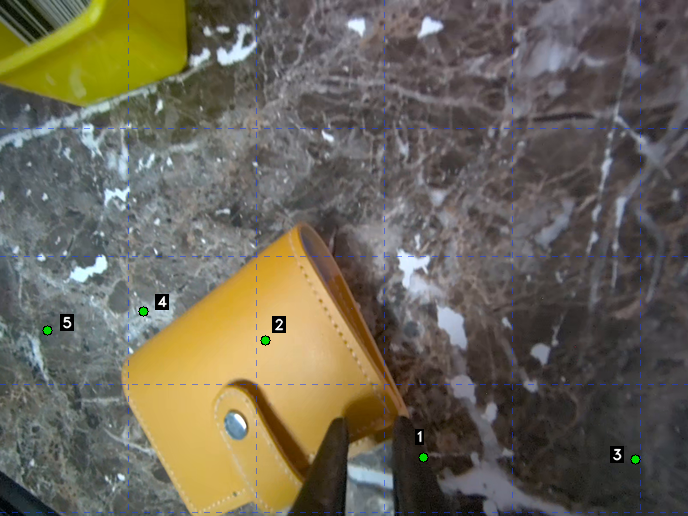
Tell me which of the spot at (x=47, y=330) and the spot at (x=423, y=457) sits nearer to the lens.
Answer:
the spot at (x=423, y=457)
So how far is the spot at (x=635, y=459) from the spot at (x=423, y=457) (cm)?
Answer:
6.9 cm
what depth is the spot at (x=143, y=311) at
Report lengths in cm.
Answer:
15.7 cm
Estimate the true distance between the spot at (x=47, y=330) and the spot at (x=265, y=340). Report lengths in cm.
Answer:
17.4 cm
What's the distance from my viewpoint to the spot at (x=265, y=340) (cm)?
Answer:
10.0 cm
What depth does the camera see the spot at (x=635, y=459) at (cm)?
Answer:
7.7 cm
